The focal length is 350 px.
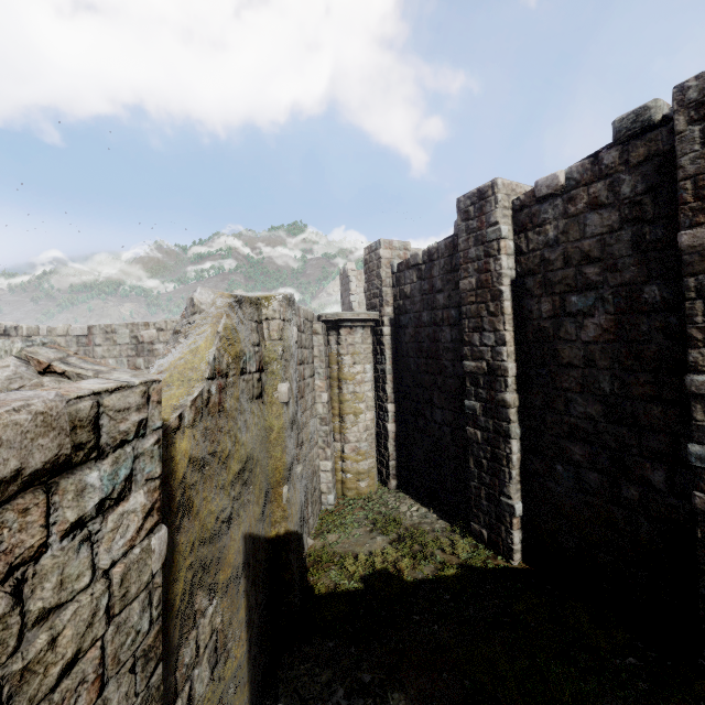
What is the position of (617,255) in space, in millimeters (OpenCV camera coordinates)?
(4506, -1658, 5996)

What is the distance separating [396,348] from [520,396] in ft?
16.8

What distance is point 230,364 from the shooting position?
4.57m

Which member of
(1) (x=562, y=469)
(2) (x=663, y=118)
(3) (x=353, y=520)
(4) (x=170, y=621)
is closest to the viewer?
(4) (x=170, y=621)

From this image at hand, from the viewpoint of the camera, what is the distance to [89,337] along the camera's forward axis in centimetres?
1205

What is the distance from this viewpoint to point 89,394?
1988mm

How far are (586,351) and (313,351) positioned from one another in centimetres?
708

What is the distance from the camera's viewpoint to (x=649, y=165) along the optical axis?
18.2 ft

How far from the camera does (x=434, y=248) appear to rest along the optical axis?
33.3 feet

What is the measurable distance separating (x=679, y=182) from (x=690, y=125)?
73cm

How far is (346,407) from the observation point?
11719mm

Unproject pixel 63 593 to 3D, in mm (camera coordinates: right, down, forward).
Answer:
(-1515, 1261, 1847)

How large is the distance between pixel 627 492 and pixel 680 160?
5.19 metres

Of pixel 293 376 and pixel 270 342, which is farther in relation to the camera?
pixel 293 376

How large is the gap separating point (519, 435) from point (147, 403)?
24.2 feet

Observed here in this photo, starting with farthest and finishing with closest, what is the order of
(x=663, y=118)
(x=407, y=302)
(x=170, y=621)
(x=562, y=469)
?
(x=407, y=302) → (x=562, y=469) → (x=663, y=118) → (x=170, y=621)

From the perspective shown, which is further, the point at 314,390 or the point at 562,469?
the point at 314,390

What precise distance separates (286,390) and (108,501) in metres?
4.01

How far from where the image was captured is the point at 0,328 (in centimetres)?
1095

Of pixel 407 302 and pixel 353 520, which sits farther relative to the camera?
pixel 407 302

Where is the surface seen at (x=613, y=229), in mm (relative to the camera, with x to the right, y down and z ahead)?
(4463, -2104, 6039)

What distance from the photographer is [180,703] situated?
3.40 metres

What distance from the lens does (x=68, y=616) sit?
1.88 m
